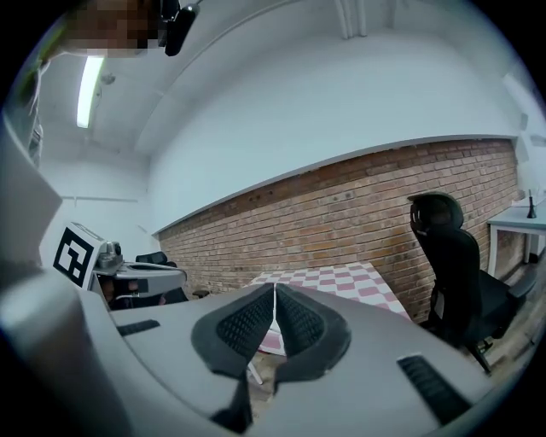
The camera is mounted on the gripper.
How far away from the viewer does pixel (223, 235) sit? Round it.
Approximately 123cm

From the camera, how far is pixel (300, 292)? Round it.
Approximately 9cm

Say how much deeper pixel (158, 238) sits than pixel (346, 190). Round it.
Approximately 126cm

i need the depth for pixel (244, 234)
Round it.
Approximately 112cm

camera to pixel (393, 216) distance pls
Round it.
Approximately 65cm

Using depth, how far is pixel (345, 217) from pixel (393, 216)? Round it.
Approximately 32cm

